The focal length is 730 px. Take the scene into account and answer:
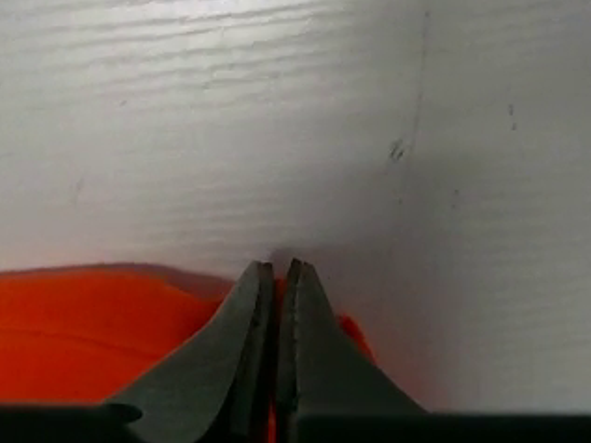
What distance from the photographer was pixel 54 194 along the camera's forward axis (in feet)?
0.510

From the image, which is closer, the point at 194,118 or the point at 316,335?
the point at 316,335

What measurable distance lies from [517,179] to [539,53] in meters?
0.025

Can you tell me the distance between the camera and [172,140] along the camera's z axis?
0.490ft

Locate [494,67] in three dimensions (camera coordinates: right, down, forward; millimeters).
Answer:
(38, -30, 139)

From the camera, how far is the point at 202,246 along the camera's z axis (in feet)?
0.508

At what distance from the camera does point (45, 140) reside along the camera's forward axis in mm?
152

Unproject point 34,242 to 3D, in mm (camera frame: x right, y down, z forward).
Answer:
(-56, 5, 159)

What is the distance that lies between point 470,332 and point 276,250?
1.74 inches

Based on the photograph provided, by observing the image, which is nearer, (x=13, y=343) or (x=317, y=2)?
(x=317, y=2)

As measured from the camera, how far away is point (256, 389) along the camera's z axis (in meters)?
0.085

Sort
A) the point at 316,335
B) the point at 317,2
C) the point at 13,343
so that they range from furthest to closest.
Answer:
the point at 13,343 → the point at 317,2 → the point at 316,335

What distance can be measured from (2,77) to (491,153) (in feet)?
0.329

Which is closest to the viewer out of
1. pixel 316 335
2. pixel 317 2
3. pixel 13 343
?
pixel 316 335

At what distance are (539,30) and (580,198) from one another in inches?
1.34

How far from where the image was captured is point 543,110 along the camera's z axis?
140 mm

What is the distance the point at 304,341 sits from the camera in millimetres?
101

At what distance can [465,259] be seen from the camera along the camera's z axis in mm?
150

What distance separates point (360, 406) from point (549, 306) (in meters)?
0.084

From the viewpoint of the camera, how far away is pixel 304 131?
14.6 centimetres

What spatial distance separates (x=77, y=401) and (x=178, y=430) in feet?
0.341

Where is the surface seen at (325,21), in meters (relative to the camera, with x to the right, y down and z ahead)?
(0.006, -0.039, 0.140)
